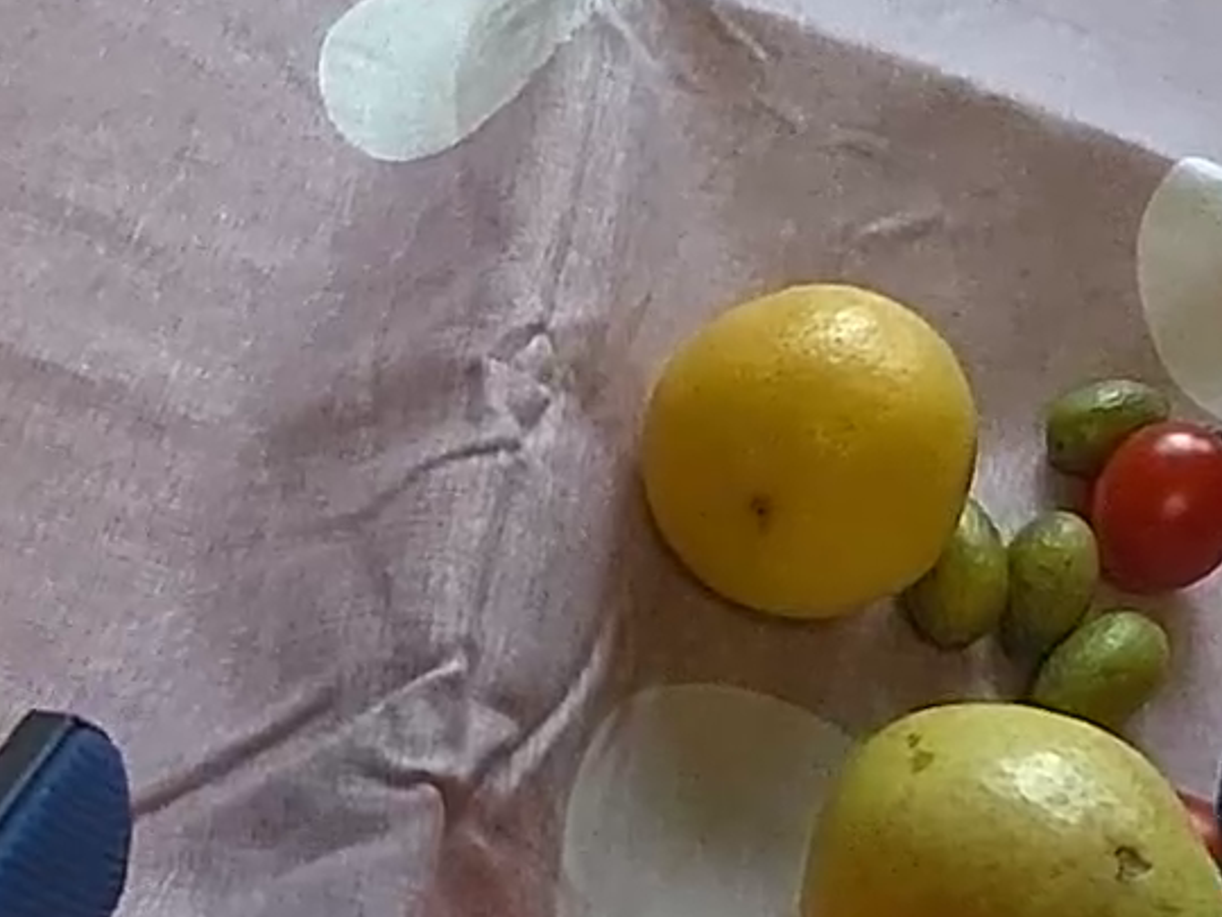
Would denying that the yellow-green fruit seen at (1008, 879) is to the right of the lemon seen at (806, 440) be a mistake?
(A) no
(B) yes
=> (B)
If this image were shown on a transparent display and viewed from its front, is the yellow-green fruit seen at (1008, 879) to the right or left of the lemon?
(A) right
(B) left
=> (A)
